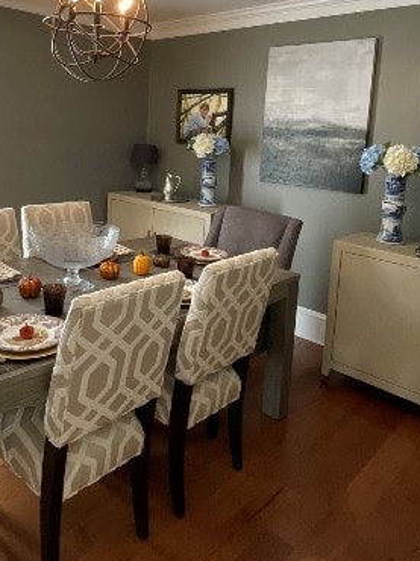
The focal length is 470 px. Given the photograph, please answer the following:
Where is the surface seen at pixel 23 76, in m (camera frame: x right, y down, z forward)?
(-1.44, -1.57, 3.19)

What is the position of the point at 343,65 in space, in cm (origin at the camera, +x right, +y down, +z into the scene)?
(90, -147, 309)

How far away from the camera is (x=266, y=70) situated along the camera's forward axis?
3.43 m

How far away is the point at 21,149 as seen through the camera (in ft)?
11.0

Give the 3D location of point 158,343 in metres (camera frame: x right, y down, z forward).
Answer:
(-0.18, 0.18, 1.61)

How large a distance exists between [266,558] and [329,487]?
0.50 metres

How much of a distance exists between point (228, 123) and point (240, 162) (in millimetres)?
343

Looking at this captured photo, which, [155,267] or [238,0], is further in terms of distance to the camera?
[238,0]

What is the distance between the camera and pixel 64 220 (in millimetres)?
2655

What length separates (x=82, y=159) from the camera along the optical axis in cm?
384

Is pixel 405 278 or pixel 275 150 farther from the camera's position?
pixel 275 150

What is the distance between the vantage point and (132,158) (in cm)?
416

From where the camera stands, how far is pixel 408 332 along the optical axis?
283 cm

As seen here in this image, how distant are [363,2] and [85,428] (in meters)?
2.99

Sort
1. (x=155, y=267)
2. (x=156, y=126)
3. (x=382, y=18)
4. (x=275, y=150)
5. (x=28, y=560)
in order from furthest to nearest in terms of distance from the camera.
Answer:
(x=156, y=126) → (x=275, y=150) → (x=382, y=18) → (x=155, y=267) → (x=28, y=560)

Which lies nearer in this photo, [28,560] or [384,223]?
[28,560]

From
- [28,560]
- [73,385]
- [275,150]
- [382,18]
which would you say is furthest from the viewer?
[275,150]

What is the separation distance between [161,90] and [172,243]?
202cm

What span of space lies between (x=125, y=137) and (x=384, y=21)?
2299 millimetres

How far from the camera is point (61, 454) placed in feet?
4.91

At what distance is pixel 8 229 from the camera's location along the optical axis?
2.43m

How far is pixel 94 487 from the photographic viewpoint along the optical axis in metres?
2.17

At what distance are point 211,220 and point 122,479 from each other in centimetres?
182
